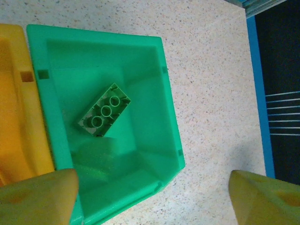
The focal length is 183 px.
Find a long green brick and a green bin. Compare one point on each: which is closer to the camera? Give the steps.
Long green brick: at (105, 110), depth ≈ 21.1 cm
Green bin: at (171, 117), depth ≈ 19.1 cm
Compare the depths: 19.1 < 21.1
Closer: green bin
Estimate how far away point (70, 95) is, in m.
0.204
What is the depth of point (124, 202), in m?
0.191
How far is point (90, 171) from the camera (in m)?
0.211
